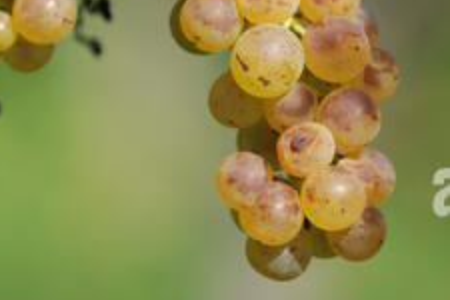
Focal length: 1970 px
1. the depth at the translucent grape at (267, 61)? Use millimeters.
The camera is 395 mm from the translucent grape at (267, 61).
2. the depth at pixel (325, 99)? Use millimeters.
The camera is 415 mm from pixel (325, 99).
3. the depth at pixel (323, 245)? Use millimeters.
The camera is 425 mm from pixel (323, 245).
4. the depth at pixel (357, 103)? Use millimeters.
The camera is 409 mm from pixel (357, 103).
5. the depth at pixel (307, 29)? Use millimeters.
The camera is 410 mm from pixel (307, 29).
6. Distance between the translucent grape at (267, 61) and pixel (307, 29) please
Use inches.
Roughly 0.7 in in a straight line.
